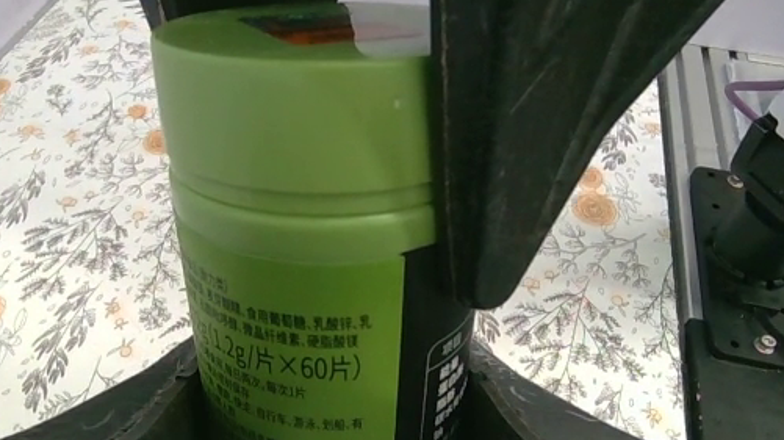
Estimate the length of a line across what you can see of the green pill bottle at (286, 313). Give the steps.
True size ≈ 3.9 cm
Edges: (195, 328), (444, 290)
Size in the image = √((444 - 195)² + (328 - 290)²) = 252 px
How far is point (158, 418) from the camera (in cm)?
8.8
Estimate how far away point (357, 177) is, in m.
0.073
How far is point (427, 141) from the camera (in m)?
0.073
